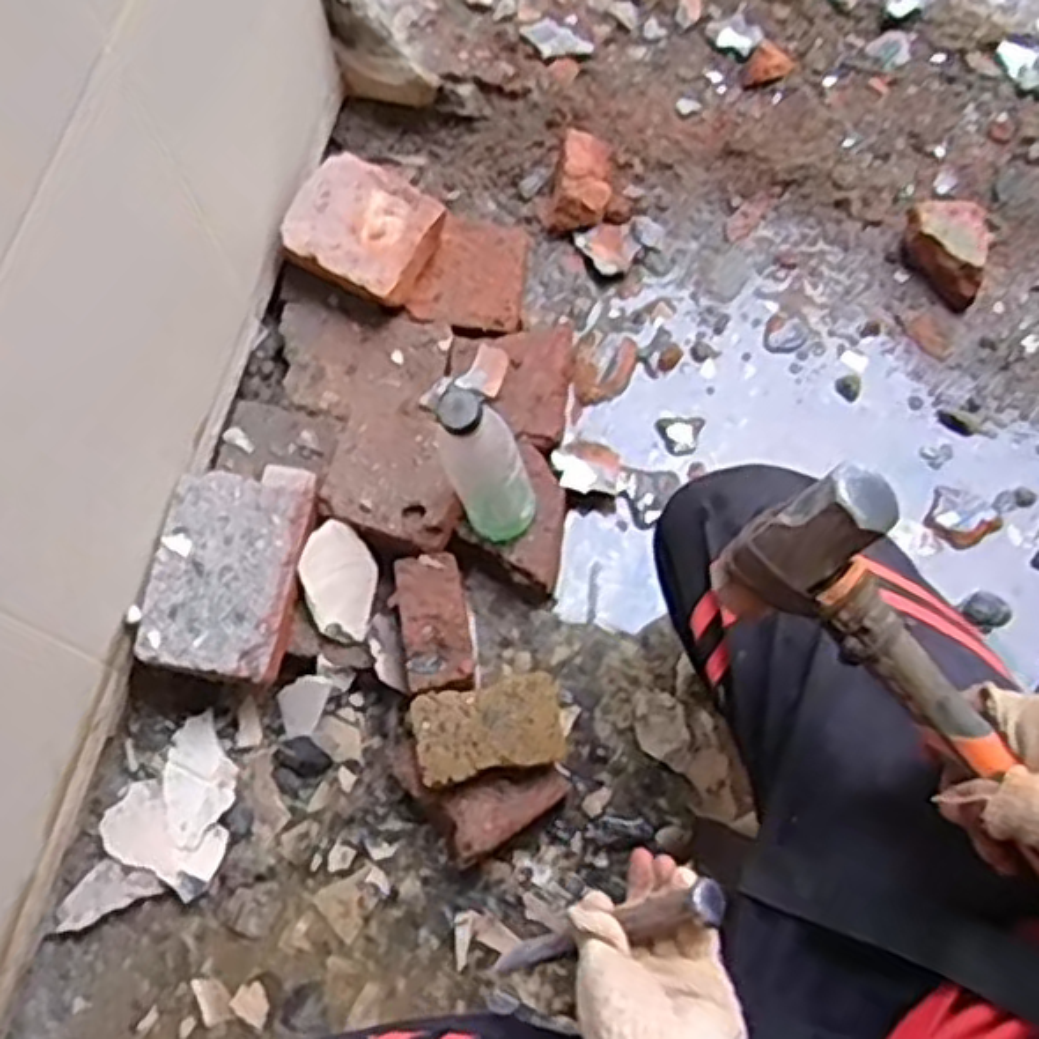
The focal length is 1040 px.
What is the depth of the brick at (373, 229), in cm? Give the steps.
Opposite edges: (297, 192), (430, 260)
Actual size ~ 13.3 cm
Size in pixels = sqrt((430 - 297)**2 + (260 - 192)**2) = 149 px
Depth = focal length * actual size / size in pixels = 1040 * 13.3 / 149 = 92.8 cm
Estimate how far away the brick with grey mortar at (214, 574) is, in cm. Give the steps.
Opposite edges: (271, 464), (222, 679)
Actual size ~ 17.7 cm
Size in pixels = sqrt((271 - 222)**2 + (679 - 464)**2) = 221 px
Depth = focal length * actual size / size in pixels = 1040 * 17.7 / 221 = 83.3 cm
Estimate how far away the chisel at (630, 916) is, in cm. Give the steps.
Opposite edges: (499, 958), (725, 907)
Actual size ~ 13.2 cm
Size in pixels = sqrt((725 - 499)**2 + (958 - 907)**2) = 232 px
Depth = focal length * actual size / size in pixels = 1040 * 13.2 / 232 = 59.2 cm
